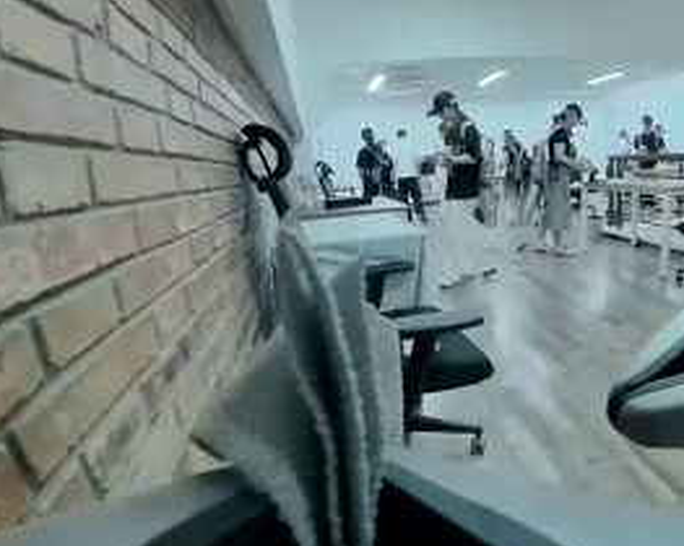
Relative to the camera, the point at (x=643, y=3) sits at a depth of 3.01 metres.
The estimated depth of the point at (x=256, y=68) from the camera is 1.39 metres.
Between the point at (x=615, y=349) and the point at (x=669, y=383), the one lying at greater depth is the point at (x=615, y=349).
In camera coordinates, the point at (x=516, y=313) has a depth of 2.56 metres.
The depth of the point at (x=284, y=419) is 0.08 metres.
The image puts the point at (x=609, y=141) at a depth of 4.21 metres.
